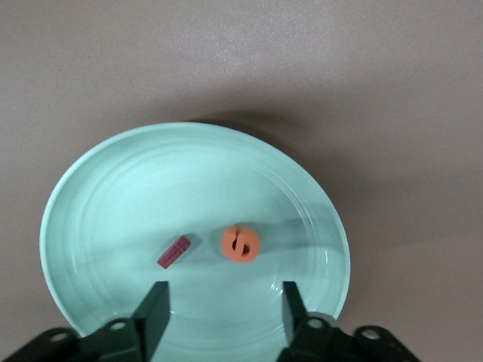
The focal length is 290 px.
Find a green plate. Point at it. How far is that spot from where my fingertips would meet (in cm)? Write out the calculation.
Where the fingertips would meet: pixel (225, 294), depth ≈ 16.4 cm
Green plate: pixel (113, 196), depth ≈ 18.5 cm
Ahead = object depth - fingertip depth = 18.5 - 16.4 = 2.1 cm
Right of the fingertips ≈ -7.2 cm
Down from the fingertips ≈ -5.4 cm
Straight-line distance = √(ahead² + right² + down²) = √(2.1² + (-7.2)² + (-5.4)²) = 9.2 cm
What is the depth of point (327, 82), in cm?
16.7
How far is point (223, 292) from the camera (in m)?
0.211
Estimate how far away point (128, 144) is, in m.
0.164
